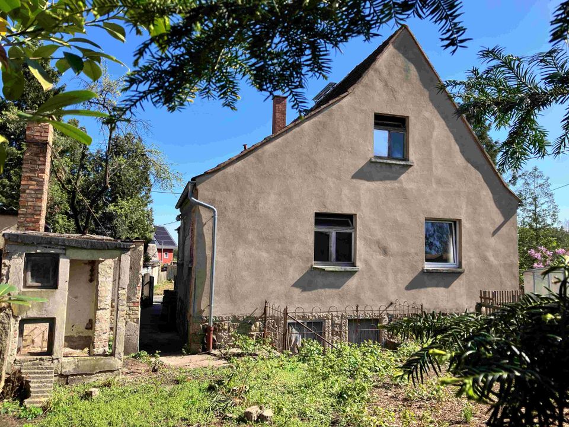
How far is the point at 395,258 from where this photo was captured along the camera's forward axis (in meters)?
10.5

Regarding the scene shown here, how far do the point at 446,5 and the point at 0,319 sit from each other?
7.31 m

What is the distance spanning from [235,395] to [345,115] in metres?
7.24

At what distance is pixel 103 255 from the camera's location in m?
7.49

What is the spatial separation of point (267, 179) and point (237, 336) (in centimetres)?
376

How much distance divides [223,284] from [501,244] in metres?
7.95

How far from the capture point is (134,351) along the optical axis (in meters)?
8.73

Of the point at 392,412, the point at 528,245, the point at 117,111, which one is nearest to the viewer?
the point at 117,111

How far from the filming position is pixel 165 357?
8664 millimetres

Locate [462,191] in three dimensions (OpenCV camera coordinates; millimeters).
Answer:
(4995, -609, 11219)

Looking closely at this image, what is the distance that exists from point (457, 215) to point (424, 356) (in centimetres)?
1049

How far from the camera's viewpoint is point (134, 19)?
88 cm

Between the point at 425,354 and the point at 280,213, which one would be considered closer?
the point at 425,354

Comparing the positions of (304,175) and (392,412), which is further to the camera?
(304,175)

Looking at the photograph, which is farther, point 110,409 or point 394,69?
point 394,69

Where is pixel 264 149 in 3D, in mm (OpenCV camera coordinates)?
(-486, -1574, 9758)

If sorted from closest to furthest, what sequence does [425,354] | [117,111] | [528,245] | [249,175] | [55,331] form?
1. [117,111]
2. [425,354]
3. [55,331]
4. [249,175]
5. [528,245]

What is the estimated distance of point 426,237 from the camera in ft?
36.3

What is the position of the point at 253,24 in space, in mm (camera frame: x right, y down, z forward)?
(-82, -508, 1072)

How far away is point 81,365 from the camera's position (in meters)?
7.15

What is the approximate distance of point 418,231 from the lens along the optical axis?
10.8m

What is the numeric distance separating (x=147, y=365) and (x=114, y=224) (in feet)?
47.0

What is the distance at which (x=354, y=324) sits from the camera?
10125 millimetres
